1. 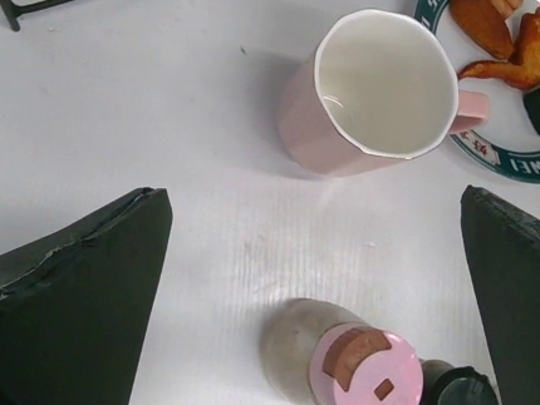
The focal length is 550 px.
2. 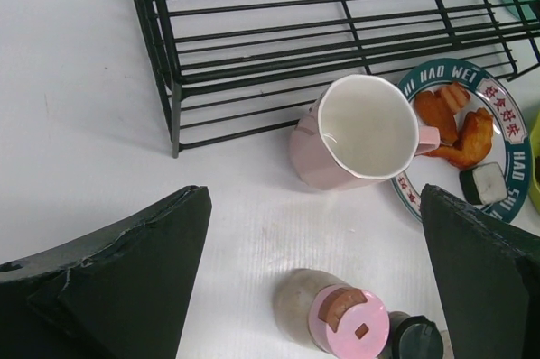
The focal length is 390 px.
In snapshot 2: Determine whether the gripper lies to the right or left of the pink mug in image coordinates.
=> Left
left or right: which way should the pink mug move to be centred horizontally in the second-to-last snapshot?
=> Left
